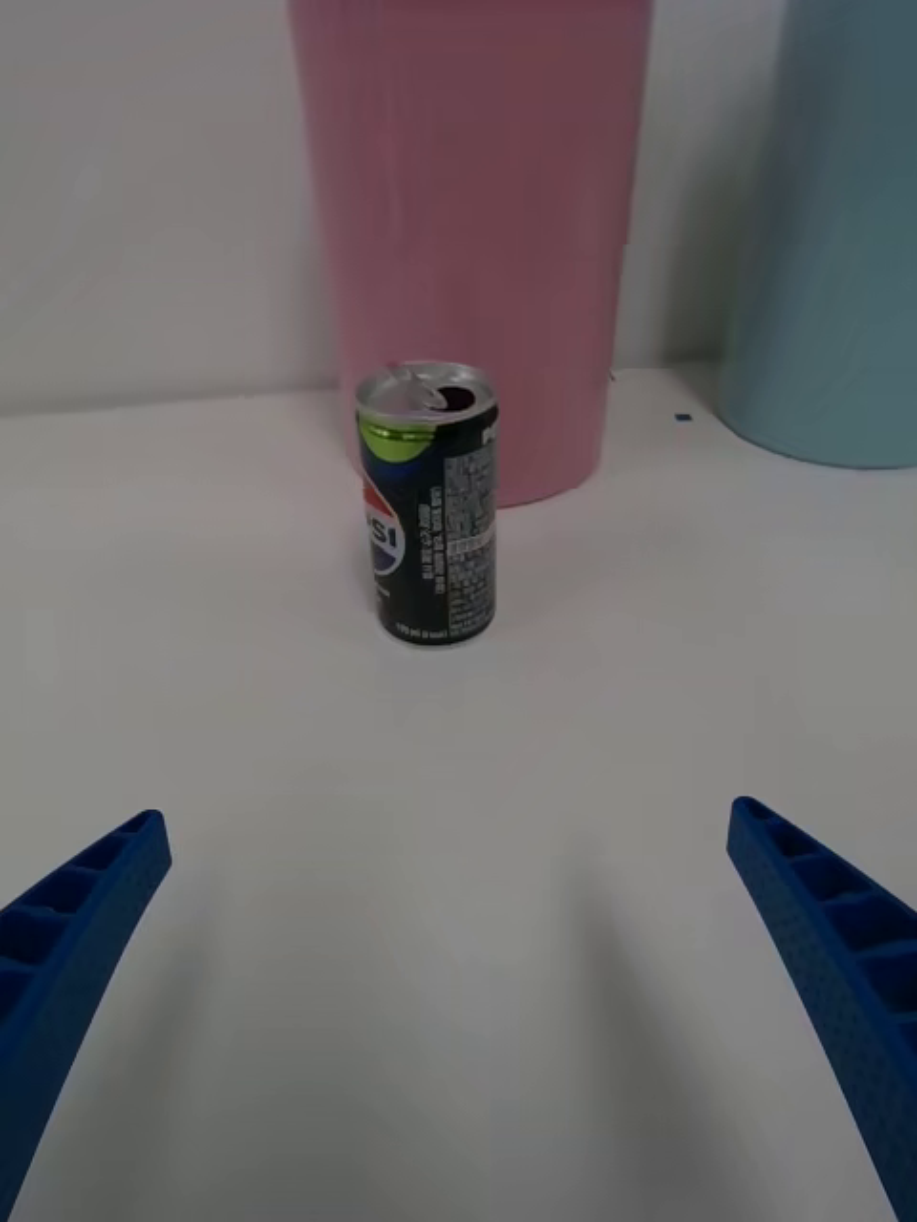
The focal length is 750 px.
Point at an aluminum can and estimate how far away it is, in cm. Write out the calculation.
Position in the image: (430, 506)
Opposite edges: (426, 363), (426, 646)
Size in pixels = 646 - 363 = 283 px
Real size ≈ 11.2 cm
Distance from the camera = focal length × real size / size in pixels = 750 × 11.2 / 283 = 29.7 cm
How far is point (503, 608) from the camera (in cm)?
33.7
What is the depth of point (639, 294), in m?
0.53
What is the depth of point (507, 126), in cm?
29.4
